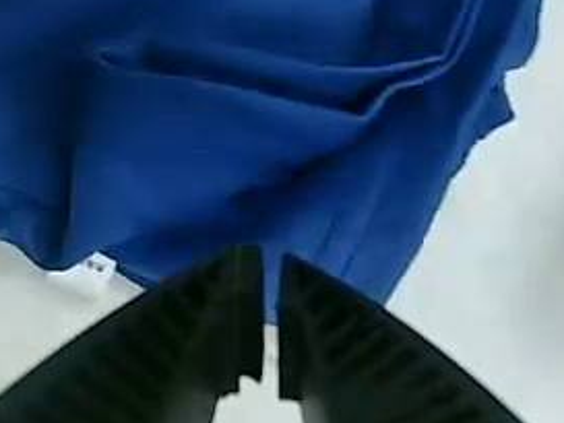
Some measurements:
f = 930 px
the spot at (346, 413) further than 0.047 metres from cam
Return a boolean. true
How far does the spot at (19, 223) lie from the point of view of this shot in m? Use a full sentence. From the lens, the spot at (19, 223) is about 0.194 metres away.
I want the one farther from the camera, the spot at (558, 355) or the spot at (434, 122). Use a full sentence. Given the spot at (558, 355) and the spot at (434, 122), the farther one from the lens is the spot at (558, 355).
The spot at (509, 31) — depth in m? Use a full sentence. In camera coordinates, the spot at (509, 31) has a depth of 0.196 metres.
i need the depth for the spot at (370, 27)
Measure in m. Use a full sentence. The camera is separated from the spot at (370, 27) by 0.205 metres.
distance from camera to the spot at (554, 25) in m? Use a full sentence. The camera is separated from the spot at (554, 25) by 0.225 metres.
Determine the distance from the spot at (434, 122) to the spot at (558, 355). Measure in m. Use a full sentence. The segment joining the spot at (434, 122) and the spot at (558, 355) has a length of 0.071 metres.
